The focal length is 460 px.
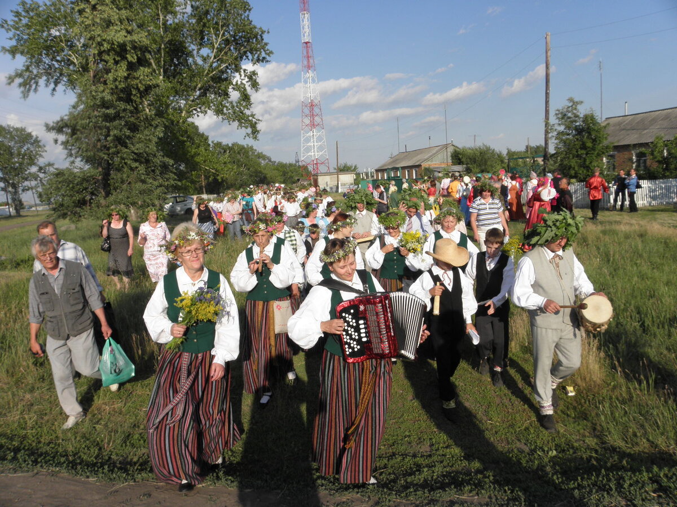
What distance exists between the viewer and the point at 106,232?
9.63 meters

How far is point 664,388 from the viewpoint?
5020mm

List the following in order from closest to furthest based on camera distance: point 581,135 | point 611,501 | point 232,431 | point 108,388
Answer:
point 611,501
point 232,431
point 108,388
point 581,135

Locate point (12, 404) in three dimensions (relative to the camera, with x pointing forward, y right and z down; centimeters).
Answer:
(552, -388, 180)

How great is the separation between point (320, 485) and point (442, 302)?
2.17m

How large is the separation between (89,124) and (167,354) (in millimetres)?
17216

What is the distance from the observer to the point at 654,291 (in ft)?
24.8

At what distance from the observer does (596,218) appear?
16.2 m

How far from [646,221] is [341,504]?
15349 millimetres

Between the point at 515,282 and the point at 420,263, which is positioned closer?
the point at 515,282

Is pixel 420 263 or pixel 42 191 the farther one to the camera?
pixel 42 191

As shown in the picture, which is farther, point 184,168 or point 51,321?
point 184,168

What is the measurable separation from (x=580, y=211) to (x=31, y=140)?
7772 cm

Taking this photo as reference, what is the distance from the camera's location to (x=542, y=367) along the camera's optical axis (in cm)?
452

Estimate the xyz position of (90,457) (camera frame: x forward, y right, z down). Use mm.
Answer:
(4520, -2417, 1993)

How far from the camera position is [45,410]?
542 cm

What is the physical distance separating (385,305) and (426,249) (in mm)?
2937

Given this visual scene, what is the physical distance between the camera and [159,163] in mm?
19875

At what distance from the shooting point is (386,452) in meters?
4.52

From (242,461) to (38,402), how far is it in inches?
117

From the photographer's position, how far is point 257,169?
6919 centimetres

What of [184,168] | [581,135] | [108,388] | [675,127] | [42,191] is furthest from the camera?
[675,127]

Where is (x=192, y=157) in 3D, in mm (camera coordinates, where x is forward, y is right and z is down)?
(26672, -8388, -5532)
